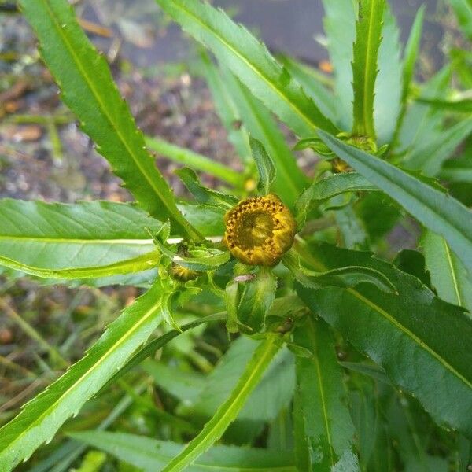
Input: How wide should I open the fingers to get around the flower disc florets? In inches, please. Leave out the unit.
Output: 0.6
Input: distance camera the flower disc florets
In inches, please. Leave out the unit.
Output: 6.8
